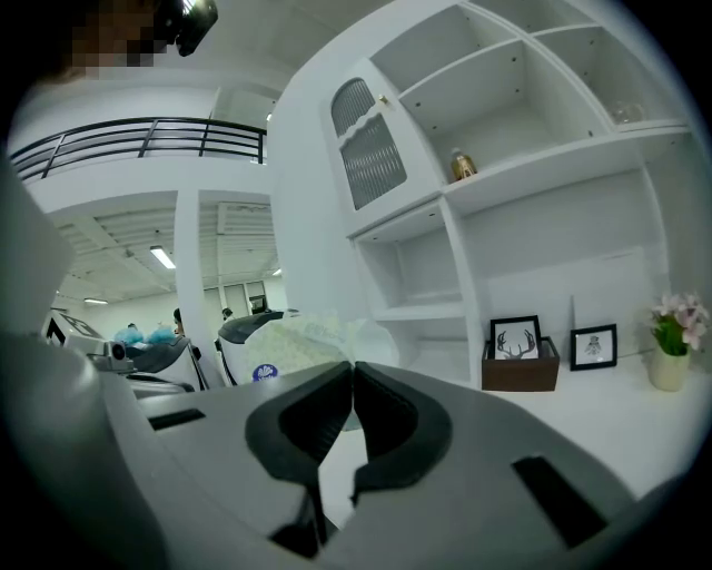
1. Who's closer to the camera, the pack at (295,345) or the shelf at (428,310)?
the pack
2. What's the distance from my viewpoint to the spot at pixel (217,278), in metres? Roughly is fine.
4.25 m
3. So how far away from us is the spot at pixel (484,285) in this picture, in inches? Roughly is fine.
18 in
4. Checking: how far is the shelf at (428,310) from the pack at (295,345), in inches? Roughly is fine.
13 in
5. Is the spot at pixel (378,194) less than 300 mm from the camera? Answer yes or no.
no
